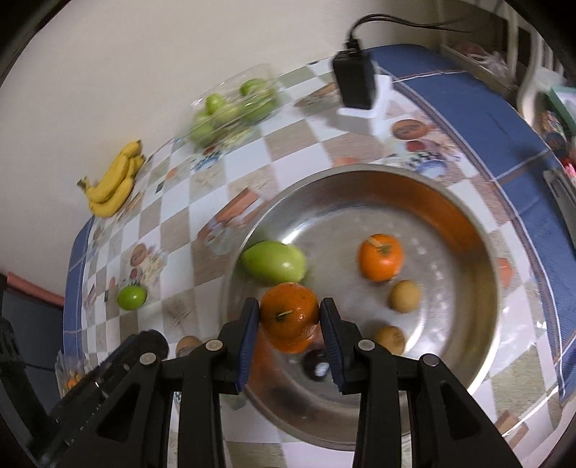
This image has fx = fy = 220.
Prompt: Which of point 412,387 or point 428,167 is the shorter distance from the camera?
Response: Point 412,387.

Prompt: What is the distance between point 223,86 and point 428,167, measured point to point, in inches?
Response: 14.9 in.

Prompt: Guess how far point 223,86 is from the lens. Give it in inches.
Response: 12.9 in.

